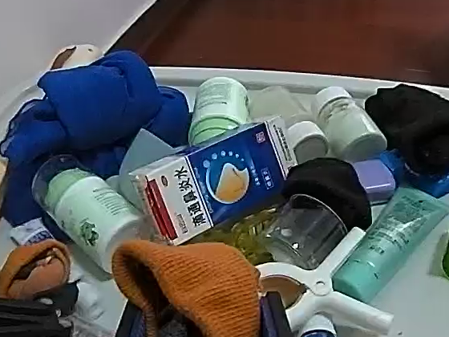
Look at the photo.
If the blue cloth located at column 90, row 112 were picked up and set down at the box located at column 228, row 177, it would have traveled across the image to the right.
the on-screen vertical direction for getting the box located at column 228, row 177 to the blue cloth located at column 90, row 112 is up
